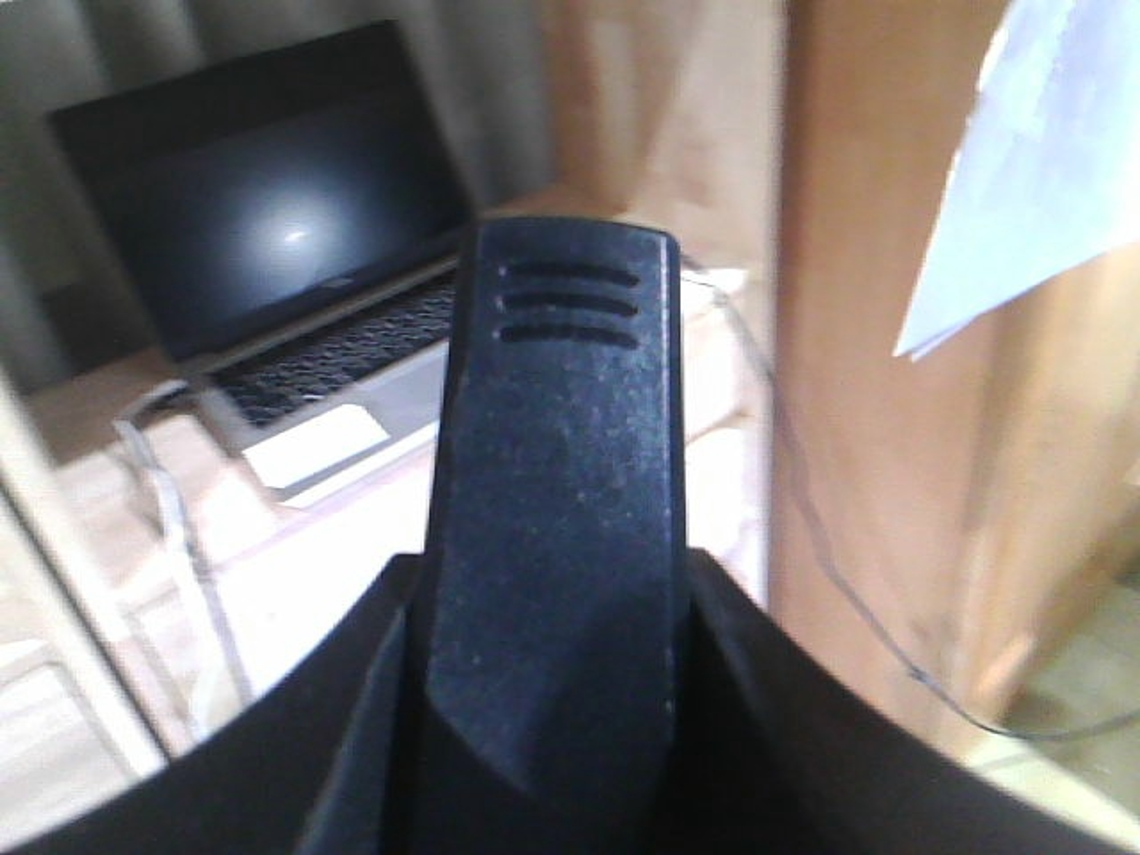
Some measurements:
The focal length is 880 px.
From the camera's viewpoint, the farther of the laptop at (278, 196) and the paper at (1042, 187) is the laptop.
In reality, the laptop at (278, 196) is 30.7 centimeters wide.
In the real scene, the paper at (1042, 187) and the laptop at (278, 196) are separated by 59.4 centimeters, point to point.
